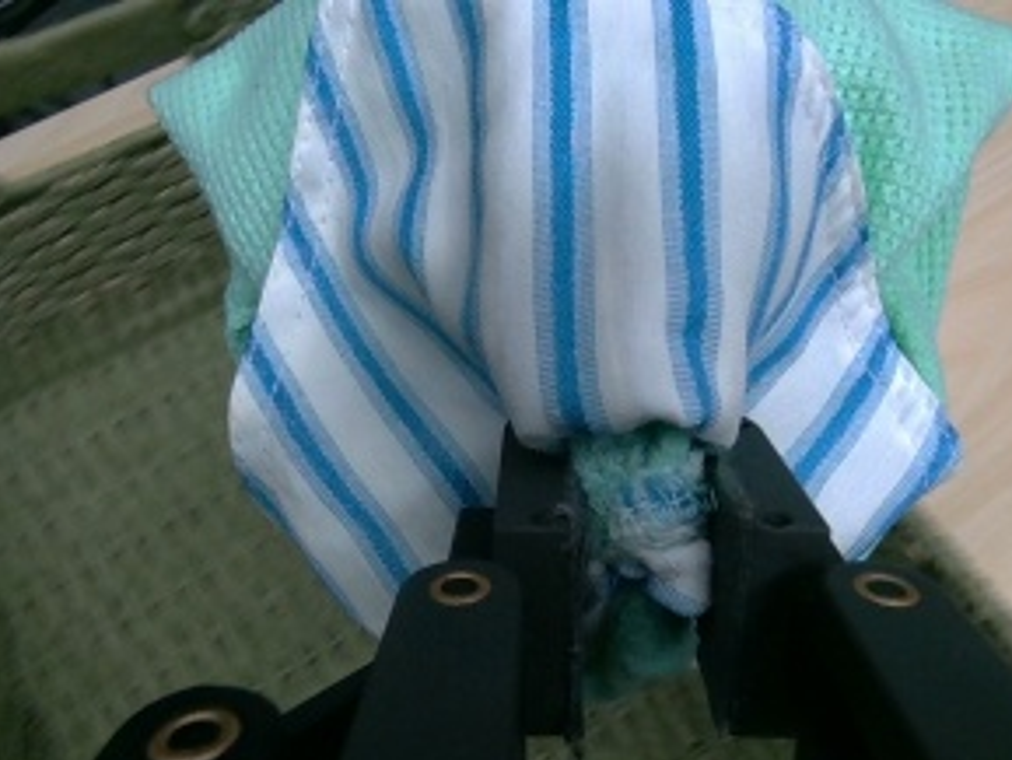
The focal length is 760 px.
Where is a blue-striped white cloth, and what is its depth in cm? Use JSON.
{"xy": [572, 264], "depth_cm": 8.1}
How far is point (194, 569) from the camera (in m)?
0.29
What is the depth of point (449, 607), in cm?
6.7
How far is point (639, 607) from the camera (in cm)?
9.9
